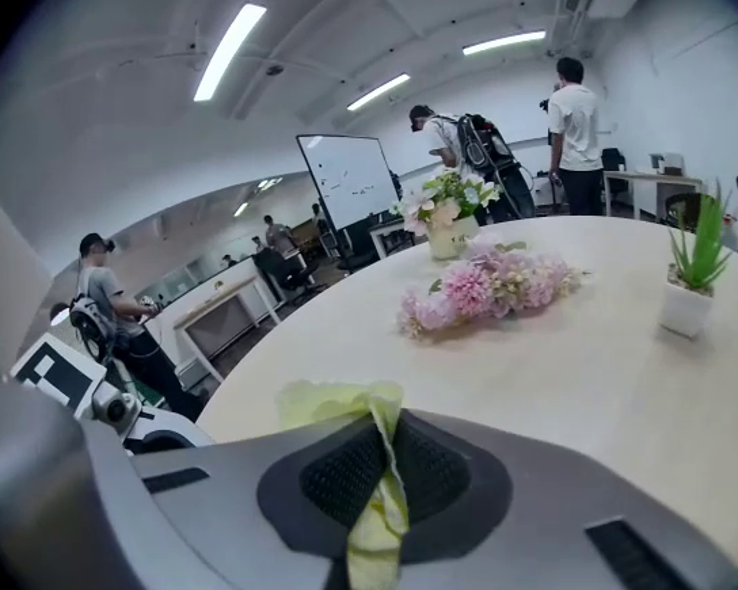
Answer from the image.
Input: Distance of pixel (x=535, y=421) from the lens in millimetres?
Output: 96
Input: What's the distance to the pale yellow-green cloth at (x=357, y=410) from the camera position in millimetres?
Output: 96
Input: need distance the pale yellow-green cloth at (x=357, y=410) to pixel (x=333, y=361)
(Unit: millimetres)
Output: 168
